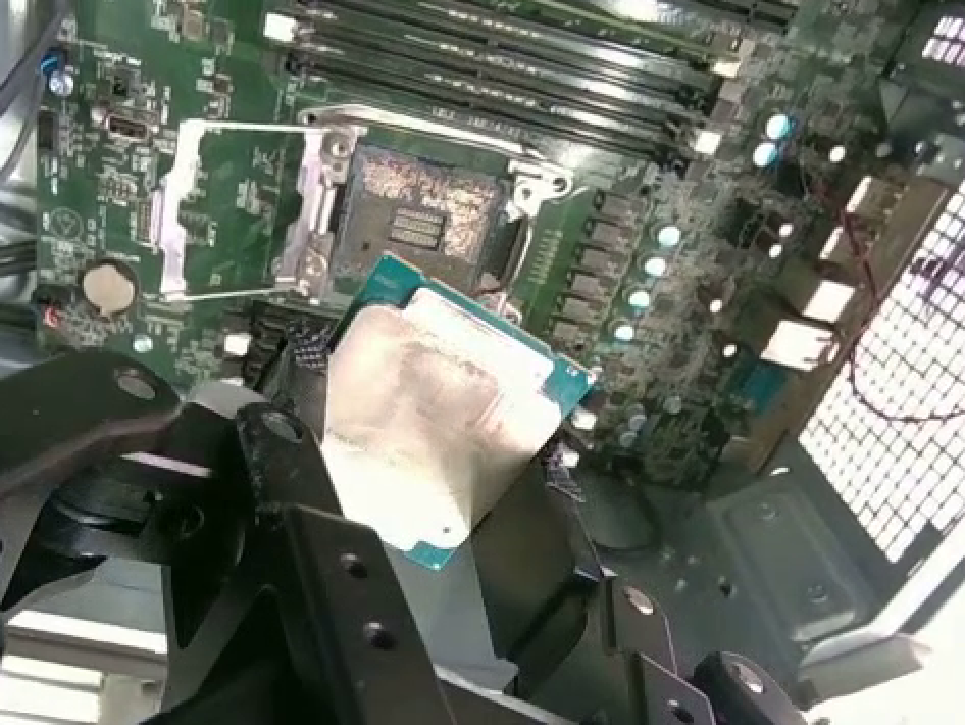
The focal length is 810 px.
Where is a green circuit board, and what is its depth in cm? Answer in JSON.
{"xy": [156, 60], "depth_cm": 27.7}
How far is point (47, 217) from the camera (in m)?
0.31
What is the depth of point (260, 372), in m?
0.34
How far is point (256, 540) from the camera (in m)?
0.09
